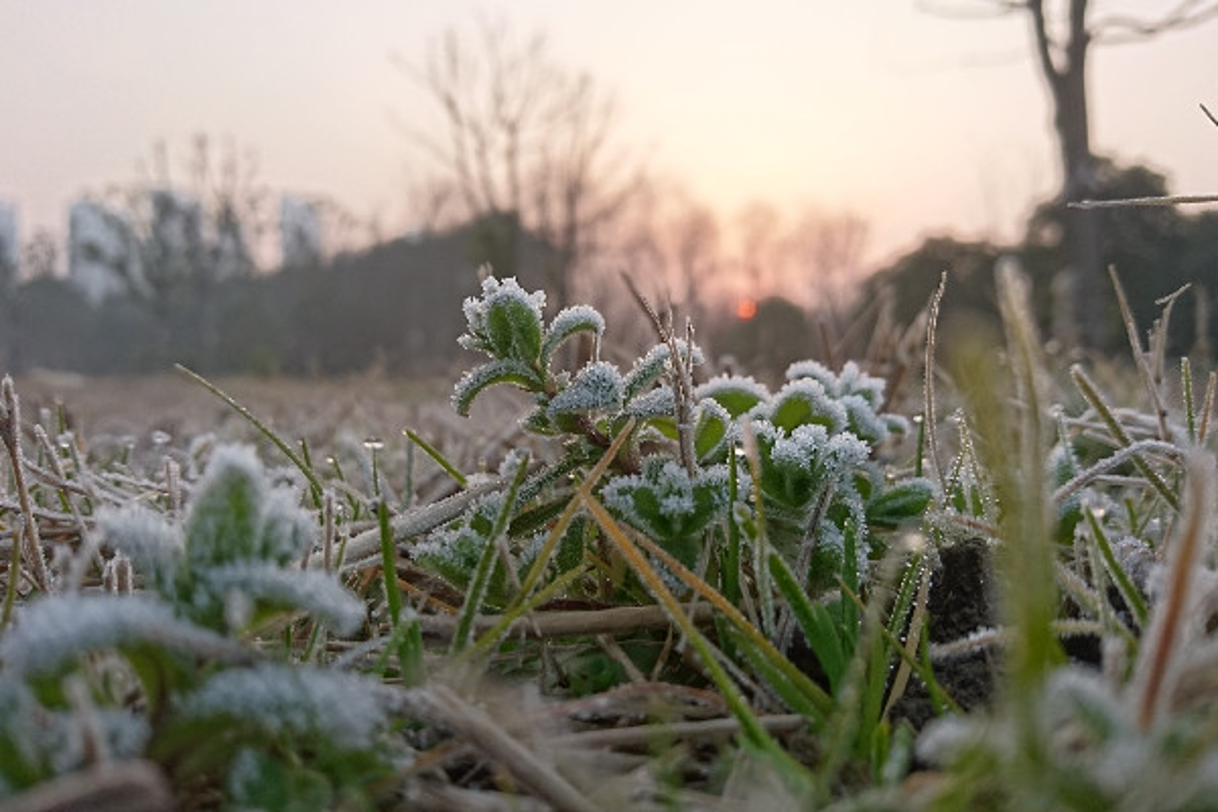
Any idea how wide the green leaf located at (813, 624) is?
0.4 centimeters

What's the minimum gripper opening that fits around the frosted leaf located at (293, 703)?
0.7 centimeters

Can you estimate how wide the dry grass blade located at (571, 622) actually is?
0.3 centimeters

Estimate depth: the frost-covered plant located at (677, 457).
25.5 centimeters

What's the physical length of the frosted leaf located at (293, 703)?
2.0 centimeters

